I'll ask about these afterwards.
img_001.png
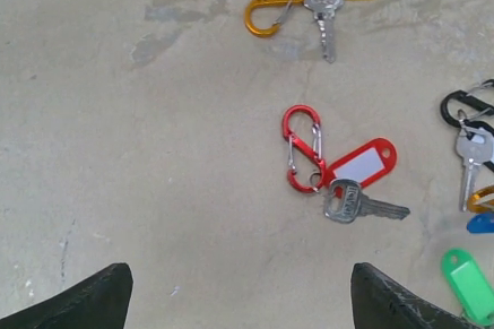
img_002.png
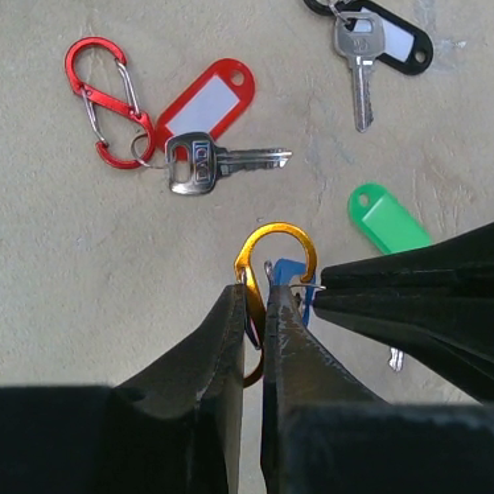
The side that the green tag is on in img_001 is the right.
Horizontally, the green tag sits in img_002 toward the right.
